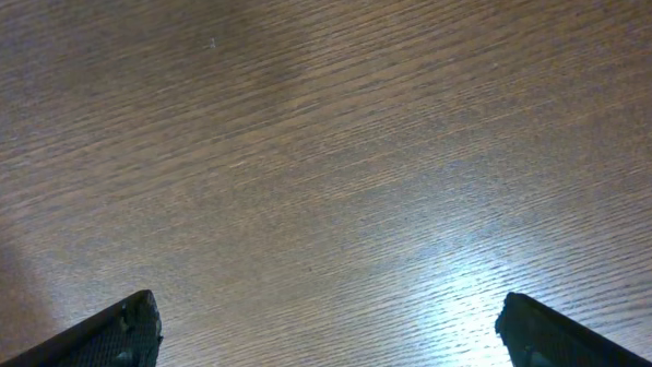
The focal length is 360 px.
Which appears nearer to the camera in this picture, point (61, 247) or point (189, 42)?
point (189, 42)

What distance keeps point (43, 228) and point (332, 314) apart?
164 millimetres

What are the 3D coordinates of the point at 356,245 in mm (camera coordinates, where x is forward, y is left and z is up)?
(195, -17, -34)

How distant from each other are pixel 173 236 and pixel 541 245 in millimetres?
203

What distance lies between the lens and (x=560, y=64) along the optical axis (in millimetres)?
176

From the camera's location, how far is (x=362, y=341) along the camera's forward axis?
20.7 cm

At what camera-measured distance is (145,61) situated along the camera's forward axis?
17.2 cm

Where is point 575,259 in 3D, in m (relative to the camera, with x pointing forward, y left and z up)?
(0.199, -0.142, -0.043)

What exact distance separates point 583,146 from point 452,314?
0.116 metres

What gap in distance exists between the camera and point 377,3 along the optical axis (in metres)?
0.168

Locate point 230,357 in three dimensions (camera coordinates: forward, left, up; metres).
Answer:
(0.208, 0.056, -0.102)

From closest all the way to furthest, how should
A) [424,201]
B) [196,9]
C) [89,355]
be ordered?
1. [89,355]
2. [196,9]
3. [424,201]

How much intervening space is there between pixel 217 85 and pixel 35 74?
0.292 ft

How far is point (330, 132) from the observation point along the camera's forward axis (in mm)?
181

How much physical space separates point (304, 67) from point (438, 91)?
0.225ft

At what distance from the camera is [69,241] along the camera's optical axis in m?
0.191

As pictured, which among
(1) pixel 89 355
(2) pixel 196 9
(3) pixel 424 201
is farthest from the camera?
(3) pixel 424 201

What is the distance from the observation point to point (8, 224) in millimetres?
188

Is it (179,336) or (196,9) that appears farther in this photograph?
(179,336)

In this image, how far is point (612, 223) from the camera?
195mm

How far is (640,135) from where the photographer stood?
0.184 metres

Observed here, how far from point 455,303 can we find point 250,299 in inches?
4.62
